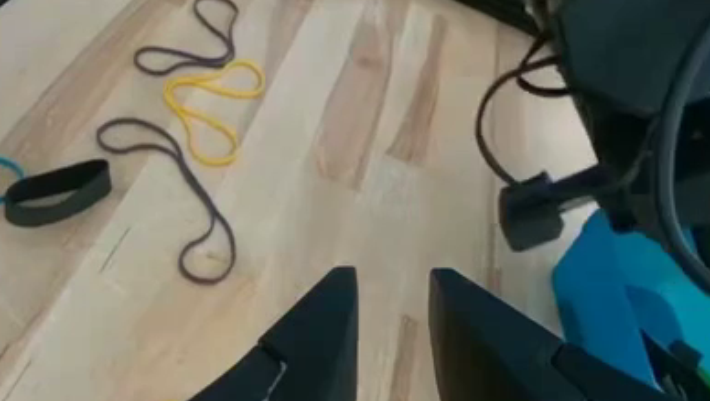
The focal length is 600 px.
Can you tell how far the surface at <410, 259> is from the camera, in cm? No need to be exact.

The depth is 39 centimeters.

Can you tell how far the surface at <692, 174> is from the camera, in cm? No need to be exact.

The depth is 25 centimeters.

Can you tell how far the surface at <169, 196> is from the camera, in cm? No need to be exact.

The depth is 35 centimeters.

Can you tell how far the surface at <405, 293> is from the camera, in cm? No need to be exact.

The depth is 37 centimeters.

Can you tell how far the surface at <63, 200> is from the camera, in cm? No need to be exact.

The depth is 31 centimeters.

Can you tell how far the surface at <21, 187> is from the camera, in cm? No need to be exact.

The depth is 30 centimeters.

